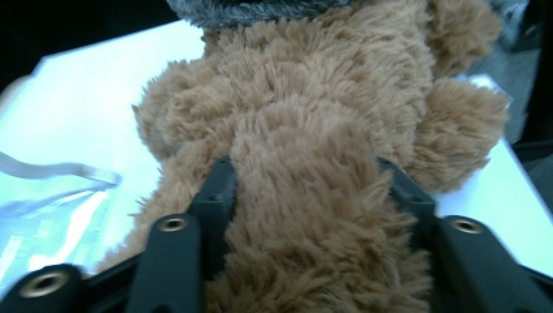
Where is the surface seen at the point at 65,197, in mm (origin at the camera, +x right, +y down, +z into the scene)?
(-187, 36, 249)

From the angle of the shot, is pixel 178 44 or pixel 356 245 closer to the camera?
pixel 356 245

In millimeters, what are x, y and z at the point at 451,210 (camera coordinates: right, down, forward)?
(101, 31, 162)

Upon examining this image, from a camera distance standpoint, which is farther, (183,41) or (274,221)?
(183,41)

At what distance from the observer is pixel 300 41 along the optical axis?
11.7cm

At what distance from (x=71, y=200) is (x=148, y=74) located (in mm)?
154

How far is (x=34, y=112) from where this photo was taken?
343 mm

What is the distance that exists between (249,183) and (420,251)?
46 millimetres

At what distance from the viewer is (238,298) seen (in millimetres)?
64

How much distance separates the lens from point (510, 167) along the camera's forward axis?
0.166 metres

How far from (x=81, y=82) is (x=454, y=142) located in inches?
15.93

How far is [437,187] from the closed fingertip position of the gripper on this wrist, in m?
0.081

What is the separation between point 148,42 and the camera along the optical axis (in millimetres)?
361

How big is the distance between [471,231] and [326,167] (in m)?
0.036

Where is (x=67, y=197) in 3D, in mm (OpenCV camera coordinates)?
(-185, 36, 248)

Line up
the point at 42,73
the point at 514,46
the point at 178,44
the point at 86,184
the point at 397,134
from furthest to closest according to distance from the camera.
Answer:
the point at 514,46 → the point at 42,73 → the point at 178,44 → the point at 86,184 → the point at 397,134

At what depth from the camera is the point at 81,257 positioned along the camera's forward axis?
21.1 centimetres

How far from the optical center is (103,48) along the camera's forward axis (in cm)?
38.6

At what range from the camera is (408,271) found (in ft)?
0.212

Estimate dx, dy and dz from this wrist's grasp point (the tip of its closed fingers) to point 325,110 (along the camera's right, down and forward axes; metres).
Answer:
(0.006, -0.022, -0.024)

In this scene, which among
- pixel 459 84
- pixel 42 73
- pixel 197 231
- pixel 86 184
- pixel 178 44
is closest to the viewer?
pixel 197 231

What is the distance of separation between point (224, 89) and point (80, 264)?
0.622 ft

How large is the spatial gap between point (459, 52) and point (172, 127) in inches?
6.02

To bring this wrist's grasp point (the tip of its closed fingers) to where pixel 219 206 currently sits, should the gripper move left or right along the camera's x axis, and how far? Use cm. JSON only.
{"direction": "left", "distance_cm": 2.3}

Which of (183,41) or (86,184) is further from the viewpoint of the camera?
(183,41)

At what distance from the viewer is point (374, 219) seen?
0.068 m

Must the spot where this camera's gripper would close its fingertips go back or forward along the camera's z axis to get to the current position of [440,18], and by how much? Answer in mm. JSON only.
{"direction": "forward", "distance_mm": 27}
